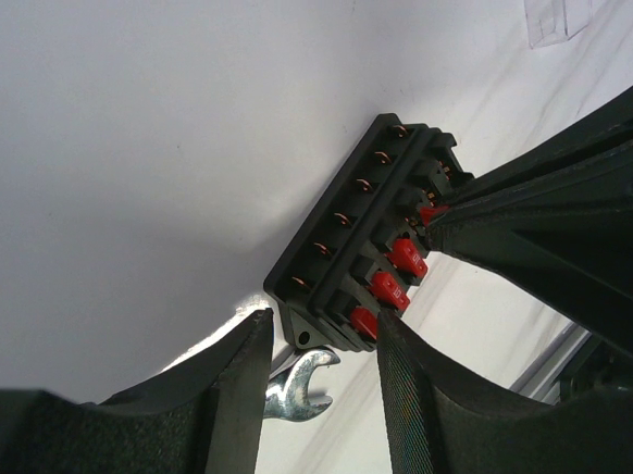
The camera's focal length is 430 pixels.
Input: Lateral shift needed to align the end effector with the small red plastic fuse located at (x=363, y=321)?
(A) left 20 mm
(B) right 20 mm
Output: B
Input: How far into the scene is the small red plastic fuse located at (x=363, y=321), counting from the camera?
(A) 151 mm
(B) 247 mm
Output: A
